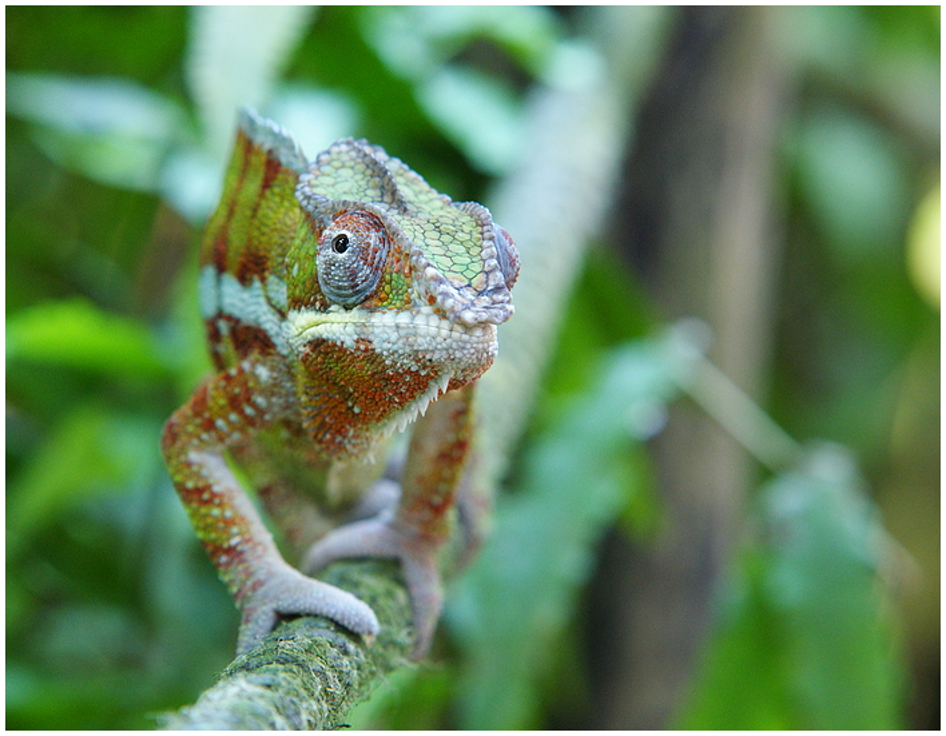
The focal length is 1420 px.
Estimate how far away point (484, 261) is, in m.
0.184
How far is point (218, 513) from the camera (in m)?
0.209
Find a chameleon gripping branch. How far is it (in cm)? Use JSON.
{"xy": [334, 373], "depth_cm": 20.1}
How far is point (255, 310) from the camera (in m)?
0.220
